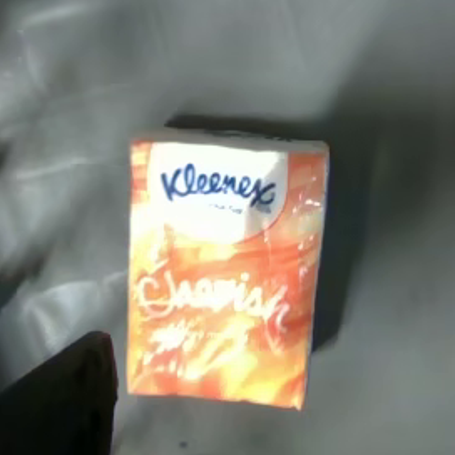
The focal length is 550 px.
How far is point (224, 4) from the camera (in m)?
0.155
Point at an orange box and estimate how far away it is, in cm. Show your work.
Pixel: (226, 188)
Opposite edges: (131, 259), (314, 276)
Span in the image = sqrt((314 - 131)**2 + (276 - 259)**2) = 184 px
Actual span ~ 4.6 cm
Distance = focal length * actual span / span in the image = 550 * 4.6 / 184 = 13.8 cm
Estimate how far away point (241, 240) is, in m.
0.133
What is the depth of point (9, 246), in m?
0.171
